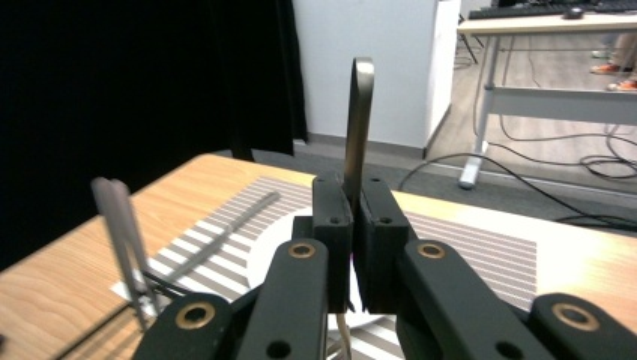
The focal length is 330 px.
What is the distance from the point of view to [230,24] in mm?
1401

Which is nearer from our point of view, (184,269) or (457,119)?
(184,269)

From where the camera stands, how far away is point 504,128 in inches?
82.60

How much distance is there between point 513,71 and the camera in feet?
9.995

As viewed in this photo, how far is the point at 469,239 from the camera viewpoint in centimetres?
41.9

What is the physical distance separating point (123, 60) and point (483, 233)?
4.030ft

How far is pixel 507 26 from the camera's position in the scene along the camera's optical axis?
132.8 cm

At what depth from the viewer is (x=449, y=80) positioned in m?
2.181

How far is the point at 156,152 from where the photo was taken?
129.9 cm

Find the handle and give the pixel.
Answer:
(359, 125)

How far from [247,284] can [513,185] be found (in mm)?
1580

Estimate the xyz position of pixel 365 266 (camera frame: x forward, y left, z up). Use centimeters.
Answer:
(8.0, -1.2, -2.1)

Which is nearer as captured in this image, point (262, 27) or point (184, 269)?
point (184, 269)

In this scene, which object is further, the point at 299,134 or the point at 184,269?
the point at 299,134

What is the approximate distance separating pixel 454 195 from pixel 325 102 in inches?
36.42

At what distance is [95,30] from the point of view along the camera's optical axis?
3.365ft

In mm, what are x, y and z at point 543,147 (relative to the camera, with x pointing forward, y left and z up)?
(1845, -1281, 181)

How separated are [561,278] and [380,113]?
156.9cm
